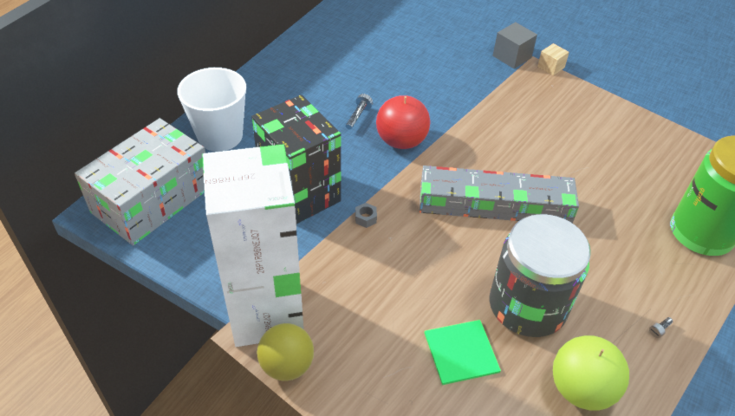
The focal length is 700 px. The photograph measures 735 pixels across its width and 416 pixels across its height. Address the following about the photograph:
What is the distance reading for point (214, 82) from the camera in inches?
36.59

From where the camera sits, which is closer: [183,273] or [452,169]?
[183,273]

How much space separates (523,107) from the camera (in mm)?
1010

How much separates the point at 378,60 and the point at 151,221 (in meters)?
0.441

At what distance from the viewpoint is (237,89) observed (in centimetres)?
92.4

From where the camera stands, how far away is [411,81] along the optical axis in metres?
1.042

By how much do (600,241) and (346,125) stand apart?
362 mm

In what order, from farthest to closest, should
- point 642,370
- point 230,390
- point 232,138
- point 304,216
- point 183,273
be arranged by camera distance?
point 230,390 → point 232,138 → point 304,216 → point 183,273 → point 642,370

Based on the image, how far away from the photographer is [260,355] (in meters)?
0.687

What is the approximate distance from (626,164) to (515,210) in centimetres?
19.9

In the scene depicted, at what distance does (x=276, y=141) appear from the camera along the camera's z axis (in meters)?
0.779

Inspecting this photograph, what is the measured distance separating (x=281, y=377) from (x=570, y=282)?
29.9cm

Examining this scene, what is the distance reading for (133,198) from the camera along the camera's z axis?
0.783 meters

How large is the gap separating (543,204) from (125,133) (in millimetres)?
611

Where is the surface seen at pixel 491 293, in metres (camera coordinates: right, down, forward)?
(0.136, 0.094, 0.772)

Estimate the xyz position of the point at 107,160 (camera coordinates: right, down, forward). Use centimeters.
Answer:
(-30.3, -5.5, 81.7)

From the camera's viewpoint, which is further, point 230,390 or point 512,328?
point 230,390

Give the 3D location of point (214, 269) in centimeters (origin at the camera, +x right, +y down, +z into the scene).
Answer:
(-17.6, 7.0, 80.5)

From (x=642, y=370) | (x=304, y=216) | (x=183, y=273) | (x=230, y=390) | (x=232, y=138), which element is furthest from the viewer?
(x=230, y=390)

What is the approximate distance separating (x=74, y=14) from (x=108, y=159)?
0.198m

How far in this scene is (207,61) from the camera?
113.2 centimetres

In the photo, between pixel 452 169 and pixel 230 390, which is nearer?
pixel 452 169

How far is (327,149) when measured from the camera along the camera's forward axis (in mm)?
796
